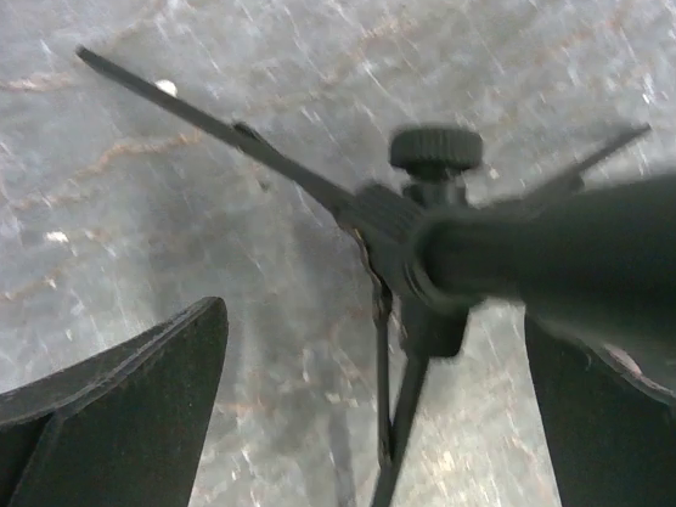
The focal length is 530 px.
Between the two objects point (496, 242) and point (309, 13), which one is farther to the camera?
point (309, 13)

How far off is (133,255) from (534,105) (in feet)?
0.48

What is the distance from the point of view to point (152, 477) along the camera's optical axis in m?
0.10

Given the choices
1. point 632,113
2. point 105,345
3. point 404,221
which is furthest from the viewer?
point 632,113

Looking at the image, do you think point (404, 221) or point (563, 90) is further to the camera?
point (563, 90)

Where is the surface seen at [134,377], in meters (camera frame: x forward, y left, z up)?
(0.097, 0.036, -0.022)

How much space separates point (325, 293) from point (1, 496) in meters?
0.12

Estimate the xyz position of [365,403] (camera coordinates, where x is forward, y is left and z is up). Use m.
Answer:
(0.177, -0.010, -0.050)

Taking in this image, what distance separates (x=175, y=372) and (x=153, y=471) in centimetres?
2.0

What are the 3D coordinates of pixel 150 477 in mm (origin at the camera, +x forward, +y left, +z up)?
(103, 35, -42)

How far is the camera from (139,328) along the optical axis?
16.8 centimetres

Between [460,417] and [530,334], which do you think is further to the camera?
[460,417]

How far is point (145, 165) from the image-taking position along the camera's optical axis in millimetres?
167

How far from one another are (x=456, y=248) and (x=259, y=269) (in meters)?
0.10

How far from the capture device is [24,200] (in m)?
0.16

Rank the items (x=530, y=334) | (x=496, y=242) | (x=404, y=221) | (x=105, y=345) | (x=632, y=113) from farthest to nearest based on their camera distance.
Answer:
(x=632, y=113) > (x=105, y=345) > (x=530, y=334) > (x=404, y=221) > (x=496, y=242)

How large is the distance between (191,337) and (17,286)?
0.07 metres

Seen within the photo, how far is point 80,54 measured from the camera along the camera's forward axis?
0.16 metres

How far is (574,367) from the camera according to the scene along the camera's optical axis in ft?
0.35

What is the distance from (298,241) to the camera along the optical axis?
0.569ft

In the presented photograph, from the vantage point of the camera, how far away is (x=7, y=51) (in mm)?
162

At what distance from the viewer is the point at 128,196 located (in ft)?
0.55

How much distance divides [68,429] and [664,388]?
90 mm
